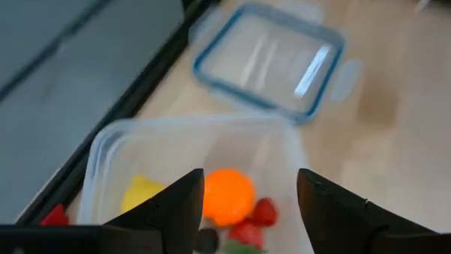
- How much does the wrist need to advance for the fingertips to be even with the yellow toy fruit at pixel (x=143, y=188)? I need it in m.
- Approx. 0.083 m.
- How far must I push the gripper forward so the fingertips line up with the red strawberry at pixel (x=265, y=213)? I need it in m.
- Approx. 0.084 m.
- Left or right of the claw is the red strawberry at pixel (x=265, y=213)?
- Right.
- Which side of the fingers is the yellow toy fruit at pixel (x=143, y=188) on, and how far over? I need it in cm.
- Left by 8.5 cm.
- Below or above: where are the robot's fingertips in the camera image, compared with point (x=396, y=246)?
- Above.
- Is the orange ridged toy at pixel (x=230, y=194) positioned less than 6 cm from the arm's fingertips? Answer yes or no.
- No.
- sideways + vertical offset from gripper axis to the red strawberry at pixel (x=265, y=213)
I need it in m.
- Right by 0.021 m, down by 0.083 m.
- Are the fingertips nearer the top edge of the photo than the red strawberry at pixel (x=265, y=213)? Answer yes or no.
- Yes.
